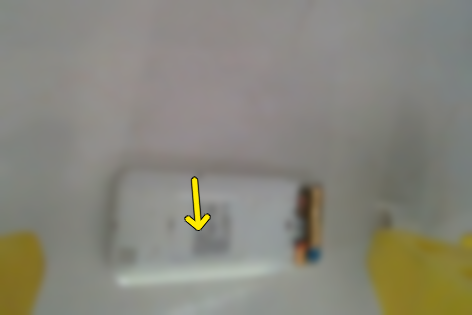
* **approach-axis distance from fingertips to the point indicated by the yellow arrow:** 6 cm.
